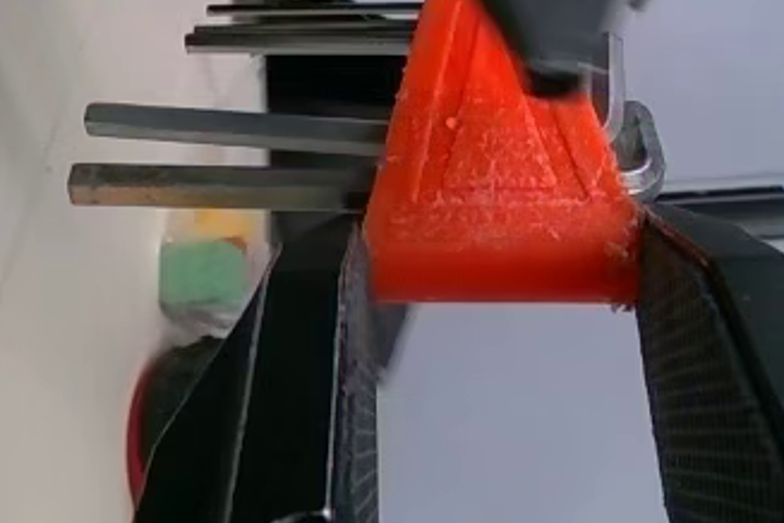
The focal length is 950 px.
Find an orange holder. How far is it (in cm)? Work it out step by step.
Location: (495, 171)
Opposite edges: (384, 142), (612, 142)
Apparent span = 612 - 384 = 228 px
Actual span: about 2.7 cm
Distance from the camera = focal length * actual span / apparent span = 950 * 2.7 / 228 = 11.2 cm
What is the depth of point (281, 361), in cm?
7.1
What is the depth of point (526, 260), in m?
0.098
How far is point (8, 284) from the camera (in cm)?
38.4
